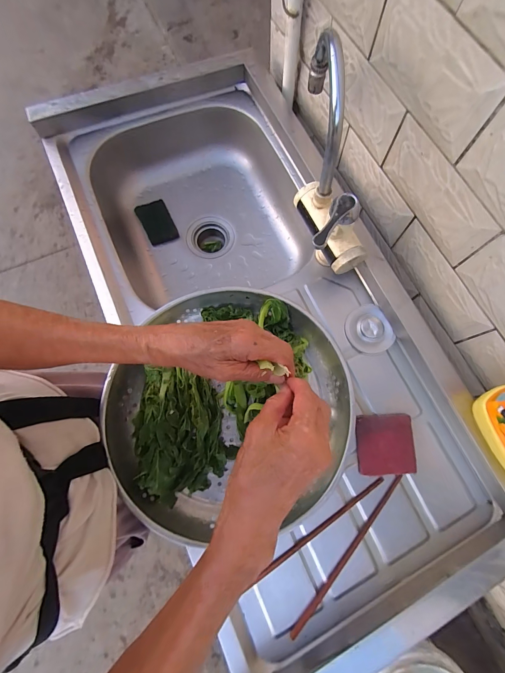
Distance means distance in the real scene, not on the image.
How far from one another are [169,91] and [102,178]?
23.1cm

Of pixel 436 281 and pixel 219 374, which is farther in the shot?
pixel 436 281

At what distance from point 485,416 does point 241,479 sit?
0.357m

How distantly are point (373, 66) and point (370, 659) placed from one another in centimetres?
75.9

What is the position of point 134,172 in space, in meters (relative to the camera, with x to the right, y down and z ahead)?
(-0.265, -0.385, 0.699)

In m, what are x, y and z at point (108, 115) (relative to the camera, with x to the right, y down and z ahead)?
(-0.277, -0.439, 0.594)

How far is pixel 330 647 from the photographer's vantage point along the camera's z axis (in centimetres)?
39.4

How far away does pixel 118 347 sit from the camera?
0.279 m

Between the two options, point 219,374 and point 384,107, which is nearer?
point 219,374

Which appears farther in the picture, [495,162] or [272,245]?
[272,245]

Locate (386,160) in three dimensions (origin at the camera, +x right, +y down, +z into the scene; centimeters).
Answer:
(21.7, -28.3, 44.5)

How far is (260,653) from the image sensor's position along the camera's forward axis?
1.365 ft

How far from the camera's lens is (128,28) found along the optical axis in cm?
170.5

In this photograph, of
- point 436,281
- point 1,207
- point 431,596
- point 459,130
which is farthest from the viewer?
point 1,207

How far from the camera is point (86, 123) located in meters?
0.590

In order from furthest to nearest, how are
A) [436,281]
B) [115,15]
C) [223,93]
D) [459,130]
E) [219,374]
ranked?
[115,15] → [223,93] → [436,281] → [459,130] → [219,374]

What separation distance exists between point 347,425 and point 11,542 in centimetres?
36.8

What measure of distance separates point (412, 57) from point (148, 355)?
44.8cm

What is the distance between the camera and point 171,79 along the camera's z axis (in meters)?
0.570

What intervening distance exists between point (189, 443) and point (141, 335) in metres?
0.229

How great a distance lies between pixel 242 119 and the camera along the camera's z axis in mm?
632

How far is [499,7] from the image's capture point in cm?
22.9

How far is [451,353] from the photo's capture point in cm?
50.9
